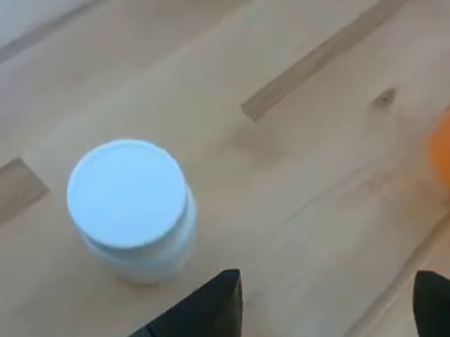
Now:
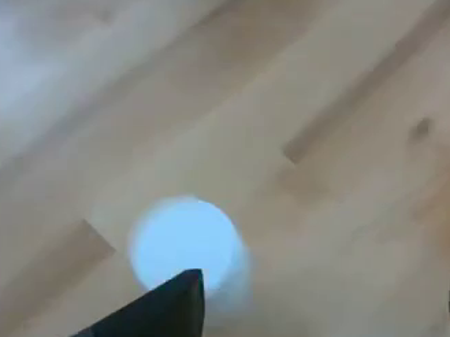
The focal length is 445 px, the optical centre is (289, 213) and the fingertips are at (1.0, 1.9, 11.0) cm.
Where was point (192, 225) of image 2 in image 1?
[138, 170]
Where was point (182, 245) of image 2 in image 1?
[125, 191]
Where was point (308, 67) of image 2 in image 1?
[275, 23]
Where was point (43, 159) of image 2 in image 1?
out of view
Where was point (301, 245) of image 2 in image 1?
[253, 206]
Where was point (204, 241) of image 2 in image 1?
[150, 189]
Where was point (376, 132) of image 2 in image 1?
[339, 97]
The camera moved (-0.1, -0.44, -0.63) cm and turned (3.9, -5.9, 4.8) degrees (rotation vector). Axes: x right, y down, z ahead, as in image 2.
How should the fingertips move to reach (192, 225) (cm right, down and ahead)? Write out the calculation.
Same point in image 1: (138, 170)
Lens distortion: small
With the camera's turn undone = (138, 170) rotated by (-3.9, 5.9, -4.8) degrees = (186, 212)
Disparity in y = 212 − 225 = -13 px
Pixels from centre = 212 − 213 = -1 px
Depth = (focal length × move down − pixels from centre × move ahead) / disparity = (445 × (-0.44) − (-1) × (-0.63)) / (-13) = (-195.8 − 0.63) / (-13) = -196.43 / (-13) = 15.1 cm
Right of the camera = (x − centre x) × depth / focal length = (192 − 289) × 15.1 / 445 = -3.3 cm
Down from the camera = (y − centre y) × depth / focal length = (225 − 213) × 15.1 / 445 = 0.4 cm
From the fingertips = (right, down, depth) − fingertips = (-3.3, 0.4, 15.1) − (1.0, 1.9, 11.0) = (-4.3, -1.5, 4.1) cm
If I closed now, would that point be between the fingertips? no
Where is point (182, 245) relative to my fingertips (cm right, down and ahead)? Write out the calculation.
Same point in image 1: (125, 191)
Lens distortion: small
With the camera's turn undone = (125, 191) rotated by (-3.9, 5.9, -4.8) degrees = (175, 233)
Disparity in y = 233 − 245 = -12 px
Pixels from centre = 233 − 213 = 20 px
Depth = (focal length × move down − pixels from centre × move ahead) / disparity = (445 × (-0.44) − 20 × (-0.63)) / (-12) = (-195.8 − (-12.6)) / (-12) = -183.2 / (-12) = 15.3 cm
Right of the camera = (x − centre x) × depth / focal length = (182 − 289) × 15.3 / 445 = -3.7 cm
Down from the camera = (y − centre y) × depth / focal length = (245 − 213) × 15.3 / 445 = 1.1 cm
From the fingertips = (right, down, depth) − fingertips = (-3.7, 1.1, 15.3) − (1.0, 1.9, 11.0) = (-4.7, -0.8, 4.3) cm
If I closed now, would that point be between the fingertips? no
